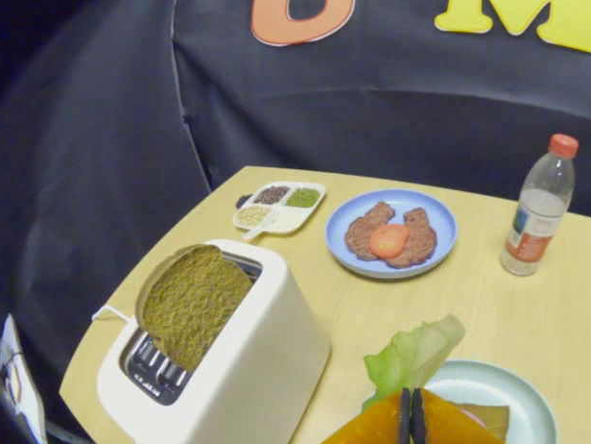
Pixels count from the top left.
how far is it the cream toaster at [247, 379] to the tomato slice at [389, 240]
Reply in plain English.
Approximately 30.2 cm.
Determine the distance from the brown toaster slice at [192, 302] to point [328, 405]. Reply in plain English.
They're about 19.5 cm apart.
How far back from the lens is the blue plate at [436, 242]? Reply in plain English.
The depth is 40.9 cm.
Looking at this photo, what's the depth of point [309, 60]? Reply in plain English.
Its depth is about 62.5 cm.
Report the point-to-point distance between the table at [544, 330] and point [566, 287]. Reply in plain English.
Around 9.6 cm, point to point.
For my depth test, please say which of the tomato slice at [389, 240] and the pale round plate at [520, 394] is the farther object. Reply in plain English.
The tomato slice, I'd say.
